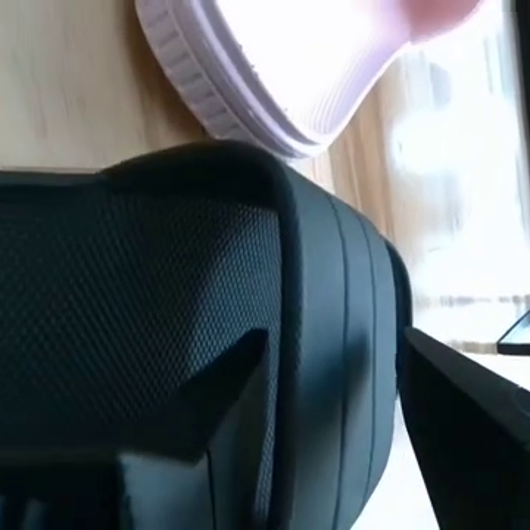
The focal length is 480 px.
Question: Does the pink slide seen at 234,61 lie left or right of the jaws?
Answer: Should be left.

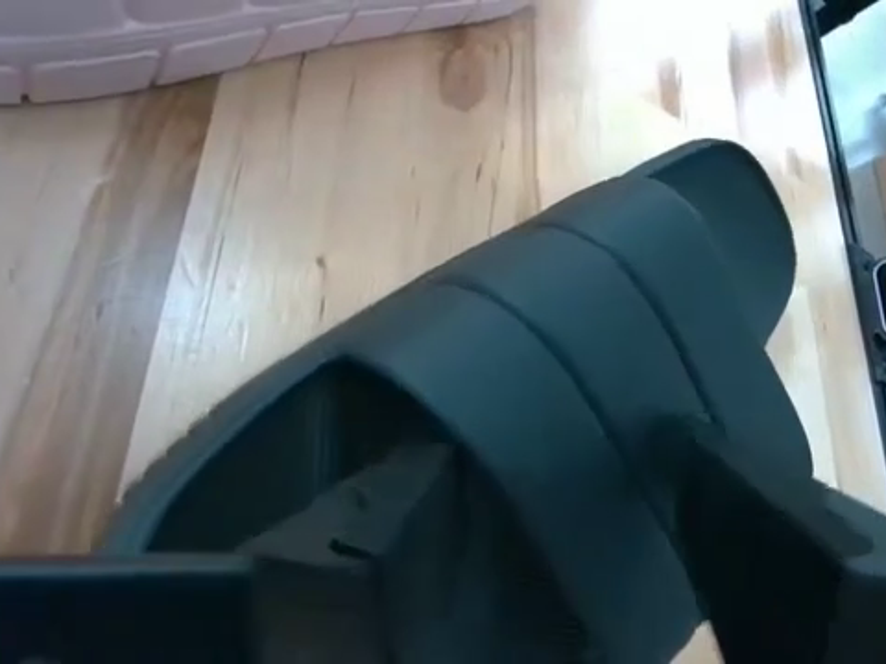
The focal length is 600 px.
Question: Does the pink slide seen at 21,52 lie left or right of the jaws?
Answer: Should be left.

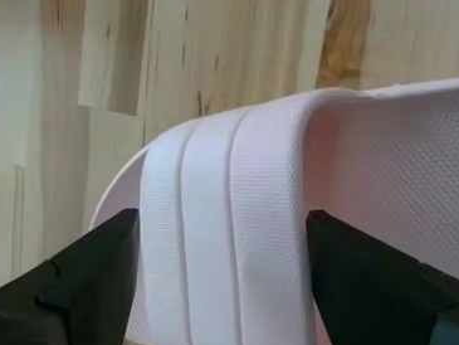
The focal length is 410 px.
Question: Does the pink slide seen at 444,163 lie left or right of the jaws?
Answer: Should be right.

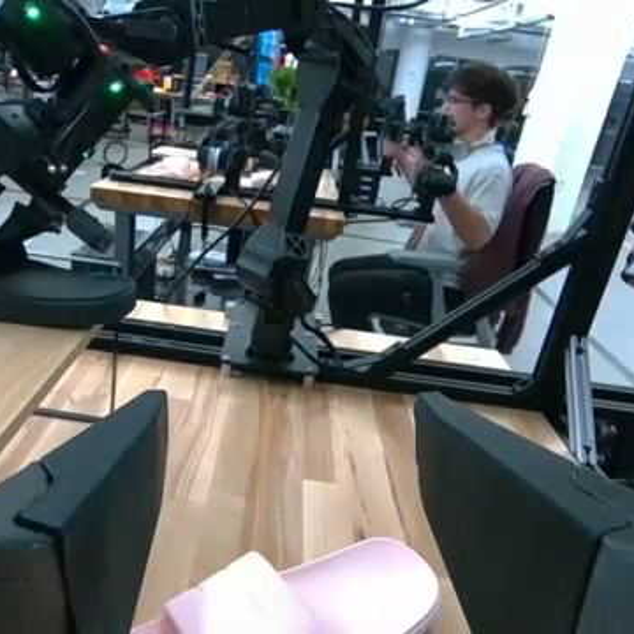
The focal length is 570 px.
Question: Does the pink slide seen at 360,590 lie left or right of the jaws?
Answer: Should be right.

